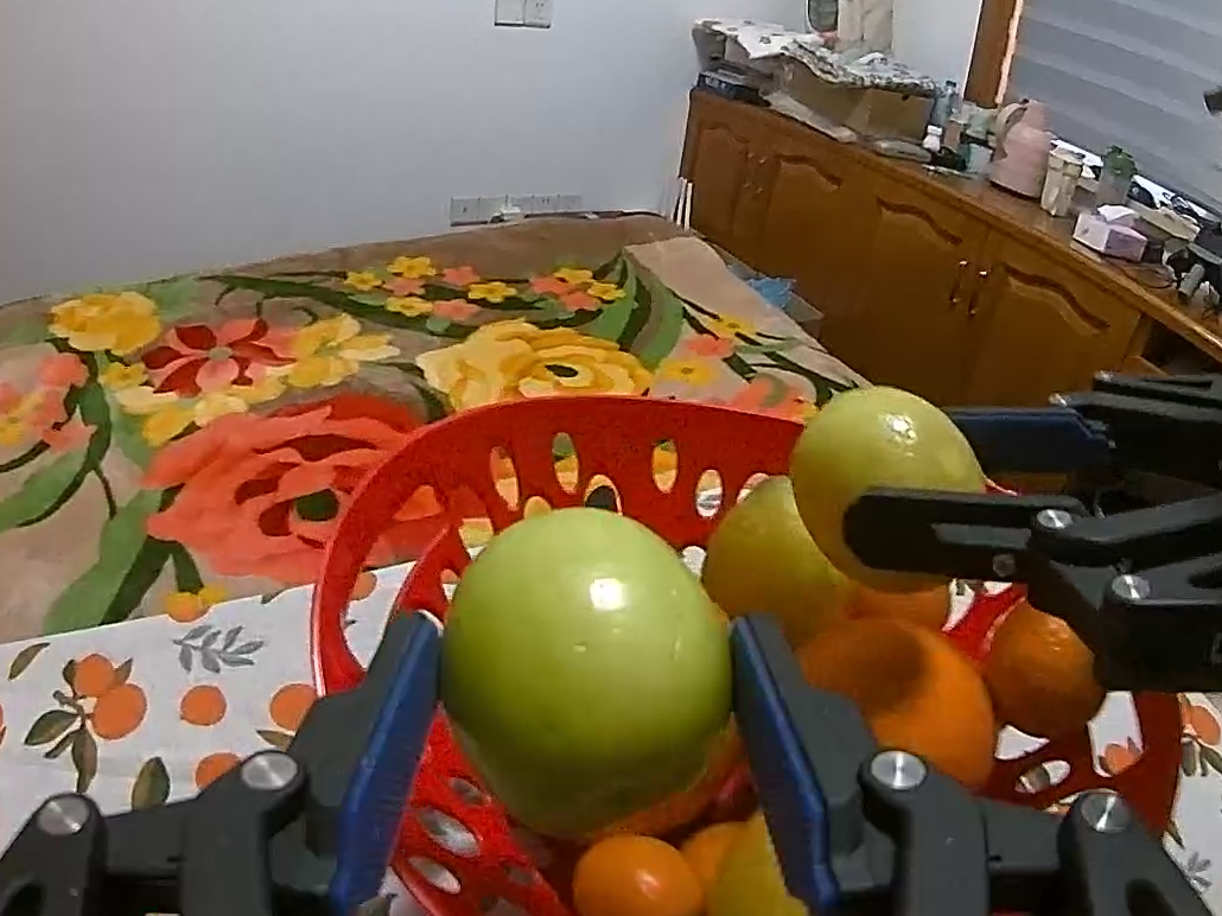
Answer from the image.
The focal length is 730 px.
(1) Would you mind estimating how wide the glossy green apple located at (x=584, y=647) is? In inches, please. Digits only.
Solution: 1.8
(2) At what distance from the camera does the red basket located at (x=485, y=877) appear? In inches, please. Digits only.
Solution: 6.1
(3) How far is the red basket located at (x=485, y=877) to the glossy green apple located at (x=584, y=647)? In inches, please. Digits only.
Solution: 3.9
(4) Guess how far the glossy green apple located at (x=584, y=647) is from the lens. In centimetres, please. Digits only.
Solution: 10.0
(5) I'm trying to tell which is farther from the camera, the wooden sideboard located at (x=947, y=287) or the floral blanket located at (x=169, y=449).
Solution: wooden sideboard
